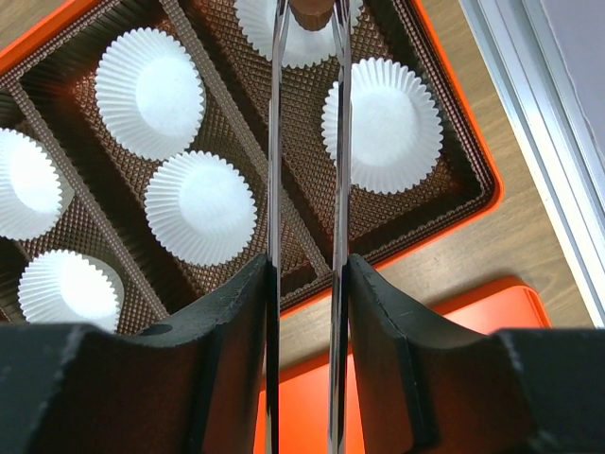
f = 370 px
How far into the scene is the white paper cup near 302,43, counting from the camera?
Roughly 0.203 m from the viewpoint.
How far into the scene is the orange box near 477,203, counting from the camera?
Roughly 0.202 m from the viewpoint.
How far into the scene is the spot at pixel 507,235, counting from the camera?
Roughly 0.256 m from the viewpoint.
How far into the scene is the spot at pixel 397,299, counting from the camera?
Roughly 0.094 m from the viewpoint.
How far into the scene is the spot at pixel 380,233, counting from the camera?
Roughly 0.233 m from the viewpoint.
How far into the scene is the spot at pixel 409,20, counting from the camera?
Roughly 0.181 m from the viewpoint.
